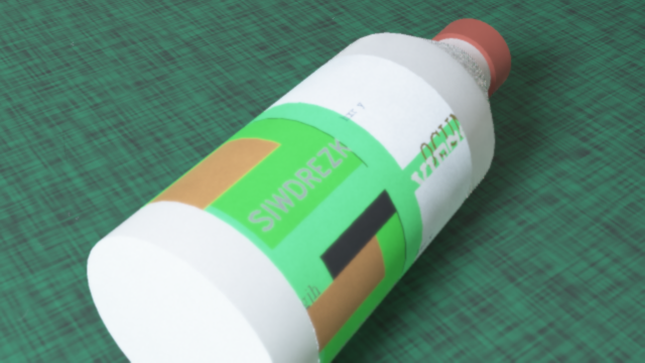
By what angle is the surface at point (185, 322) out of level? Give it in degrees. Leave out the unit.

90

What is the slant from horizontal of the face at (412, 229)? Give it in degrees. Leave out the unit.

77

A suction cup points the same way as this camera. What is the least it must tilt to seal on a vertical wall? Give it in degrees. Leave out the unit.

40

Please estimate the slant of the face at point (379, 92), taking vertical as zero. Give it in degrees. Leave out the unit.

80

